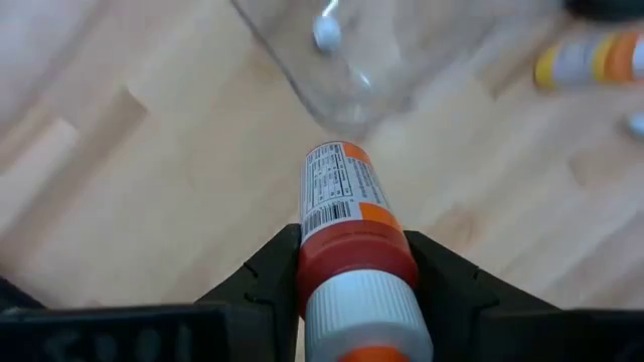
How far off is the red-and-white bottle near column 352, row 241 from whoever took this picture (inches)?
roughly 3.0 in
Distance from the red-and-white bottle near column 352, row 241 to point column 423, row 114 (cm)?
roughly 22.2 cm
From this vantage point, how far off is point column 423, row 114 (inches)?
roughly 10.7 in
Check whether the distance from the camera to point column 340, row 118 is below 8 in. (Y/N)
N
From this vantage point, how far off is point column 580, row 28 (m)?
roughly 0.263 m
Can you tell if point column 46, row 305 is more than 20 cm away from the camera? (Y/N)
Y
